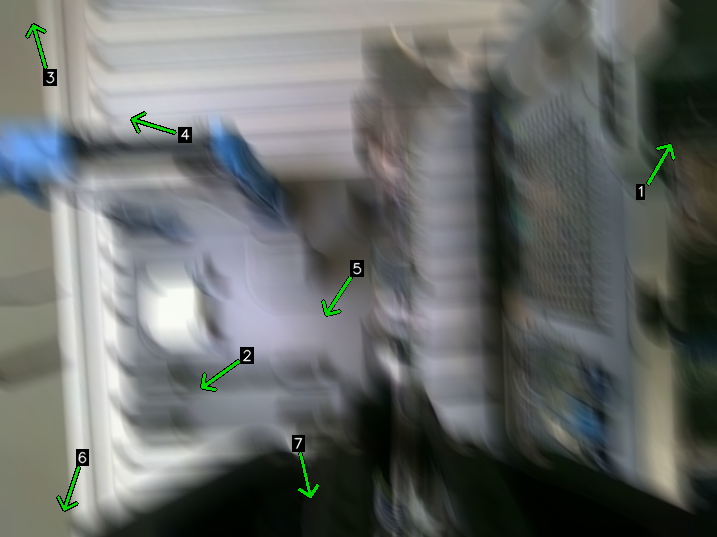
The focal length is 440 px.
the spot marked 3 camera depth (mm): 1157
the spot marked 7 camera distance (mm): 105
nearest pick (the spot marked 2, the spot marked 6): spot marked 2
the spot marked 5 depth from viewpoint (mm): 343
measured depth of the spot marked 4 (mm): 346
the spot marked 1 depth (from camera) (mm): 325
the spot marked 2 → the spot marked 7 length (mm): 264
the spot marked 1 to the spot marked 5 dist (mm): 286
